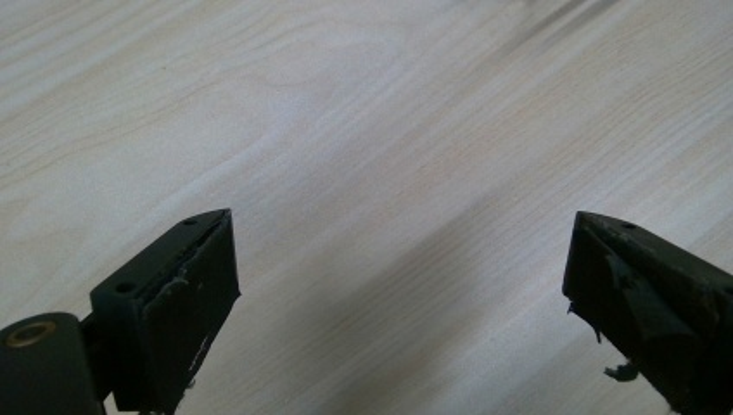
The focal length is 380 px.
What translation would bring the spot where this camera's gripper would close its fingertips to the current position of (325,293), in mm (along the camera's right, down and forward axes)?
(-24, 22, 18)

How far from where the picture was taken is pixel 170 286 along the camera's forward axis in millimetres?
65

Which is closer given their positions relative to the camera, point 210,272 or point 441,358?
point 210,272

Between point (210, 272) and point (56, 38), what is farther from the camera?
point (56, 38)

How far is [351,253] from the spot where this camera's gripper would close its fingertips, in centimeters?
2.6

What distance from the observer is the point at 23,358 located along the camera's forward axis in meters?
0.053

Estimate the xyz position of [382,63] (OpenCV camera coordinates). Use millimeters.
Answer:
(6, -56, 145)

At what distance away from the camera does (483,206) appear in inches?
5.39

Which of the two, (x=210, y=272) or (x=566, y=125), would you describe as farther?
(x=566, y=125)

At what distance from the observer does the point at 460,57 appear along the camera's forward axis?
146 millimetres

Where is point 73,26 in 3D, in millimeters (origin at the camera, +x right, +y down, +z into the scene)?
(-114, -71, 145)

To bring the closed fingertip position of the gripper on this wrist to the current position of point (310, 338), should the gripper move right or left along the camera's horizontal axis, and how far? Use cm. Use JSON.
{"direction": "left", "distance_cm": 2.9}

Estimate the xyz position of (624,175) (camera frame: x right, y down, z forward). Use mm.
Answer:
(97, -12, 140)

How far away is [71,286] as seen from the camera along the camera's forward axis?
0.130 meters

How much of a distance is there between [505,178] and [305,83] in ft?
0.274

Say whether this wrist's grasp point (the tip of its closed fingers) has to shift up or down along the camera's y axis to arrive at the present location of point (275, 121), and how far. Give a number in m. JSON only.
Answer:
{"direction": "up", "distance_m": 0.040}

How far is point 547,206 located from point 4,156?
0.200 meters

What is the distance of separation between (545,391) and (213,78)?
0.540 feet

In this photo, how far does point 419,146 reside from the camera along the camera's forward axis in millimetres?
140

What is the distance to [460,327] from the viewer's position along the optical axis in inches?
5.12

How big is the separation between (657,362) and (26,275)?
183 millimetres

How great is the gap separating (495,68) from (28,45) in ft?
0.591

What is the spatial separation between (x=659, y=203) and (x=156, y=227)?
0.605ft

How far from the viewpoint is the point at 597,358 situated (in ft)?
0.424

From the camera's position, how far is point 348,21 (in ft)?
0.484
